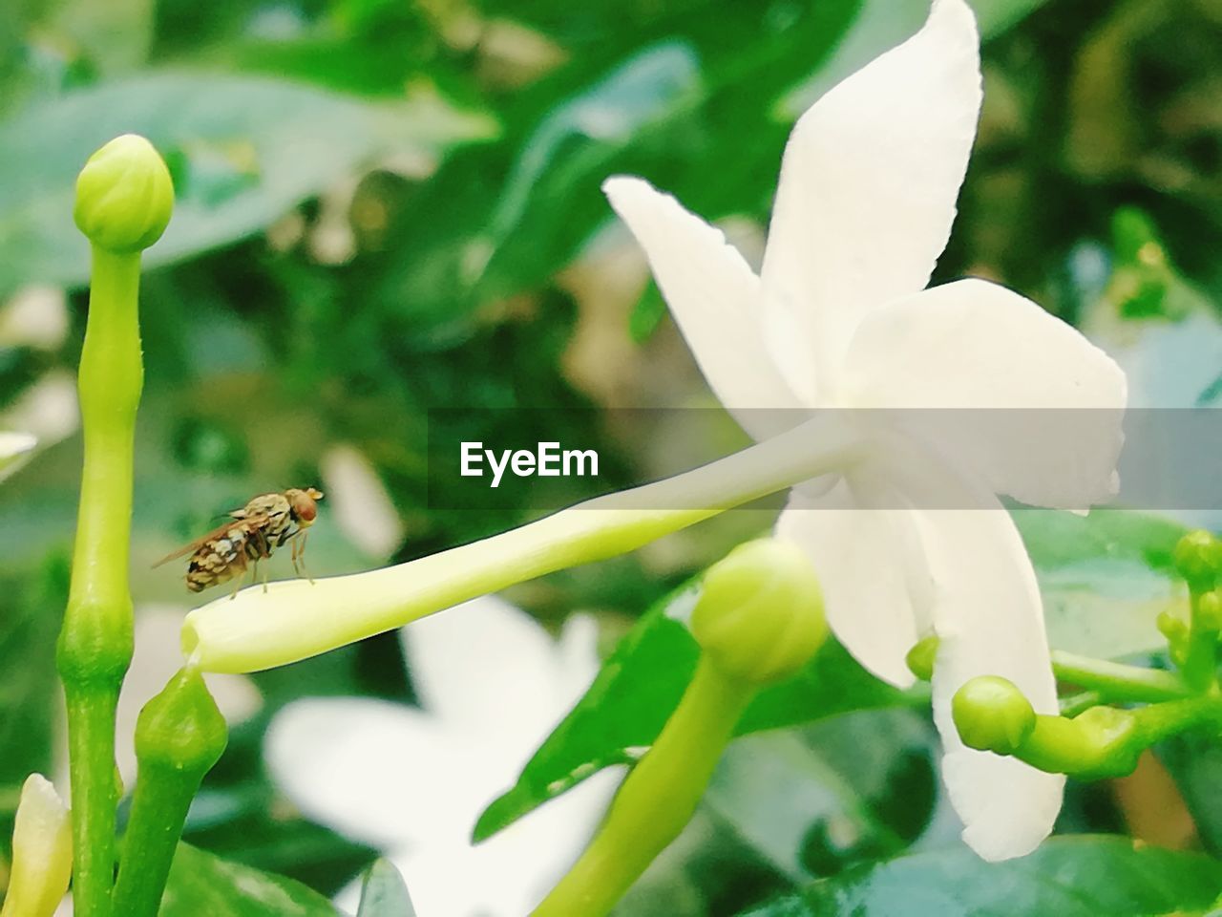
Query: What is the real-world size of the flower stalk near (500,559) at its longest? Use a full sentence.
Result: The estimate for the length of the flower stalk near (500,559) is 2.1 cm.
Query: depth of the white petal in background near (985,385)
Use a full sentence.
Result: By my estimate, the white petal in background near (985,385) is 5.2 cm from the camera.
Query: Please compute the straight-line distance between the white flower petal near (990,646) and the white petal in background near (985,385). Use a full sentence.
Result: A string stretched from the white flower petal near (990,646) to the white petal in background near (985,385) would measure 0.8 cm.
